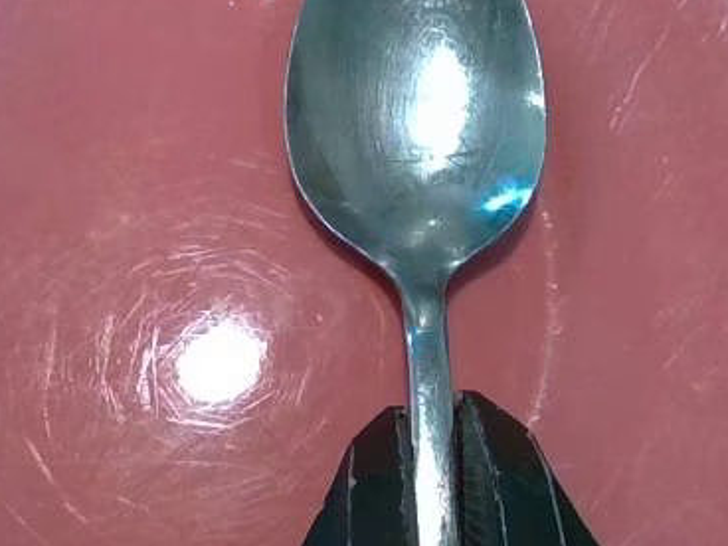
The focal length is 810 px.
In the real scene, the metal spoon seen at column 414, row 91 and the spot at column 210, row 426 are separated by 5.5 centimetres, point to point.
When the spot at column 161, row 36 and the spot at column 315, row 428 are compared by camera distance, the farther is the spot at column 161, row 36.
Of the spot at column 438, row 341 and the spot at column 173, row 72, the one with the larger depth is the spot at column 173, row 72.
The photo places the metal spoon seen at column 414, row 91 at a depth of 11.5 centimetres.
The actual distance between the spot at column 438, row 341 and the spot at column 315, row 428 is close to 2.3 centimetres.
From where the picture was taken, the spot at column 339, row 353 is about 11.8 centimetres away.
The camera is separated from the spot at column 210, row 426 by 11.2 centimetres.
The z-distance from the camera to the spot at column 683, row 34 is 13.0 centimetres.
